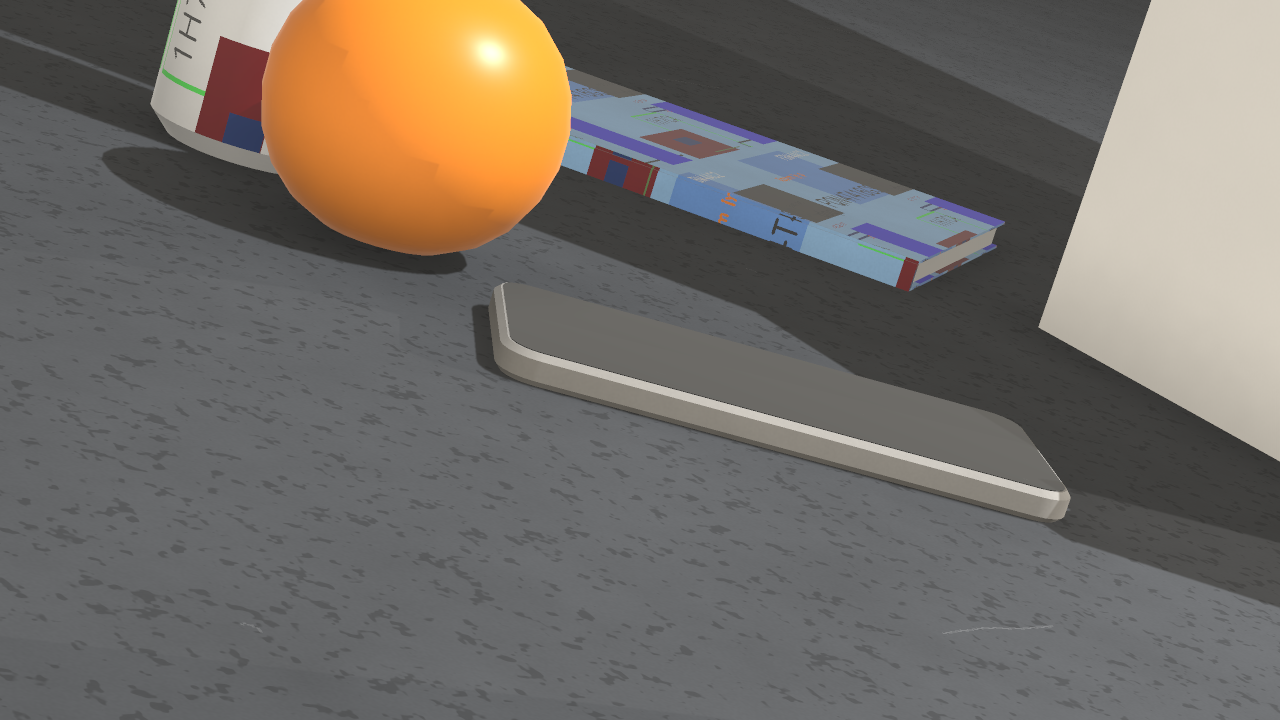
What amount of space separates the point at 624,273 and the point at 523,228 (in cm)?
3.8

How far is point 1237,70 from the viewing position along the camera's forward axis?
86.6 centimetres

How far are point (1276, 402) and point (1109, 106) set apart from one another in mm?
881

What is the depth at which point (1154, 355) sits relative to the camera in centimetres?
88.1

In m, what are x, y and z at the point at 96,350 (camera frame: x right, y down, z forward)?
(-0.113, -0.002, 0.582)

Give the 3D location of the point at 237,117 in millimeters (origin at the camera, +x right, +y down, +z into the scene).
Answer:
(-114, -68, 788)

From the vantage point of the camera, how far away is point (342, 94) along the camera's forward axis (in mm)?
710

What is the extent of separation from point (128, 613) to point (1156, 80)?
52.6 cm

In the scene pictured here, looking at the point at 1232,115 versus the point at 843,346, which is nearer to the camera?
the point at 843,346

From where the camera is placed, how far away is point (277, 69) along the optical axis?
72.7 centimetres

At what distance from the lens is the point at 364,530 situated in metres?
0.522

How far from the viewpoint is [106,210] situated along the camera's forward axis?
27.53 inches

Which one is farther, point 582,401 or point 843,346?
point 843,346

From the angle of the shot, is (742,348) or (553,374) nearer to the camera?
(553,374)

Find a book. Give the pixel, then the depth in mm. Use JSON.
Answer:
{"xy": [768, 187], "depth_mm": 968}

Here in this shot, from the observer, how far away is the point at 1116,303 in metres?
0.897

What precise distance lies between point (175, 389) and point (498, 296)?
14.7 centimetres

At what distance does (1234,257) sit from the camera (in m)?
0.858
